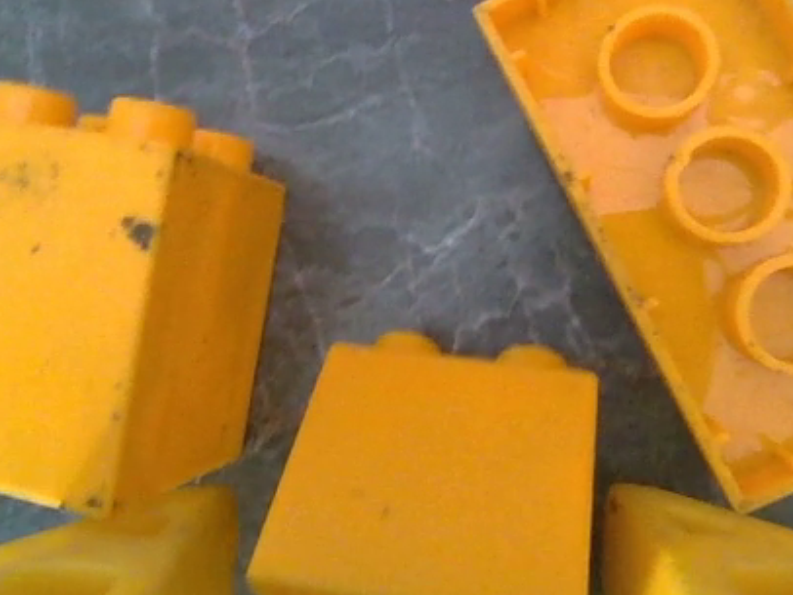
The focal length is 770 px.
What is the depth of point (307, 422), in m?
0.082
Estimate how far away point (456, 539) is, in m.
0.072
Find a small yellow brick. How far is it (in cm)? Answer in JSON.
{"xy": [430, 486], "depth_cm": 7.6}
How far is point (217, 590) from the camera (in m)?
0.085
